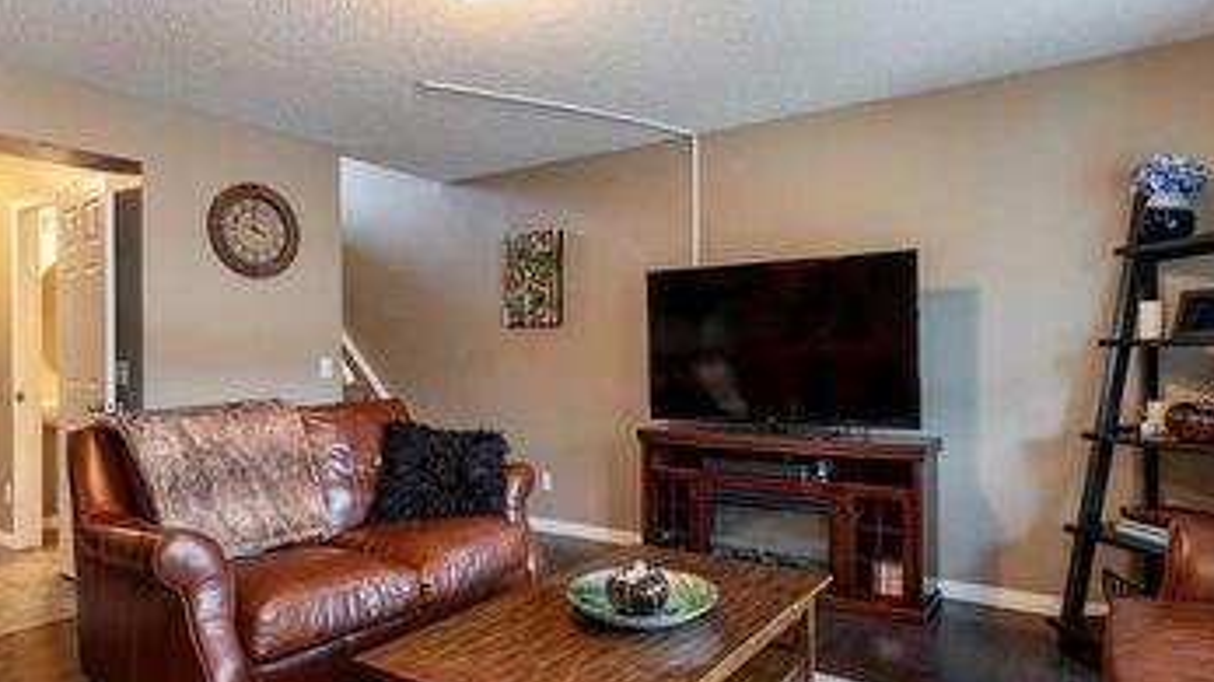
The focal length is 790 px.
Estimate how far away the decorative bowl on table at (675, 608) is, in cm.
193.1
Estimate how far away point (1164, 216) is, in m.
2.92
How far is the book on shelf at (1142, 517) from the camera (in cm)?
277.8
